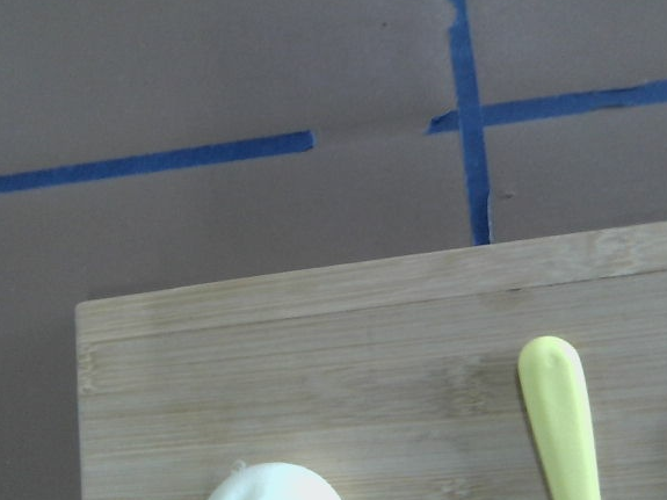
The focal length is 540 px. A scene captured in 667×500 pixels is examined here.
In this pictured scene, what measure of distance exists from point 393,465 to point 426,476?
0.013 meters

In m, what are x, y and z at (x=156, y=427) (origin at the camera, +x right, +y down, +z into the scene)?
(-0.077, 0.077, 0.233)

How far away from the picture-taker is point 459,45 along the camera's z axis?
246 millimetres

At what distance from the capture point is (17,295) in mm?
275

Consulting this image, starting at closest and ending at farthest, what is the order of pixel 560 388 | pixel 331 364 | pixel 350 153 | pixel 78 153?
pixel 560 388, pixel 331 364, pixel 350 153, pixel 78 153

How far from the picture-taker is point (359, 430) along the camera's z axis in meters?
0.216

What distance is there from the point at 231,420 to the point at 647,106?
0.725 feet

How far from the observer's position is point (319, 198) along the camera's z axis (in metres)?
0.250

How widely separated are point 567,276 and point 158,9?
0.786 ft

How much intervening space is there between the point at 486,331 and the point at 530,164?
7.7 cm

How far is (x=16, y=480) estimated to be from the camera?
262 millimetres

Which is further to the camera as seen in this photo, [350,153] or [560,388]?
[350,153]

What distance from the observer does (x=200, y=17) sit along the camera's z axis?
0.901 ft

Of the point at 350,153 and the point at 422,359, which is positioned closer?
the point at 422,359

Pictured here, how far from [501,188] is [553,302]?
55 mm

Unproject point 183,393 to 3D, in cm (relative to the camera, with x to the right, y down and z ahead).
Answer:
(-6.5, 6.2, 23.2)

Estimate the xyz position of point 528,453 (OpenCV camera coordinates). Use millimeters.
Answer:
(73, 76, 202)

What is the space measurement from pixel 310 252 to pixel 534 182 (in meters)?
0.103

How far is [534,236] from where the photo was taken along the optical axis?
9.02 inches

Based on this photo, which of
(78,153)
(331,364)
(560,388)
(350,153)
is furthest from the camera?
(78,153)

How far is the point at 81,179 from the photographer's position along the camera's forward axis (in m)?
0.276

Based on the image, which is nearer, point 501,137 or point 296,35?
point 501,137

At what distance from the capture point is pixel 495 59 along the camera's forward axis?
24.2 cm
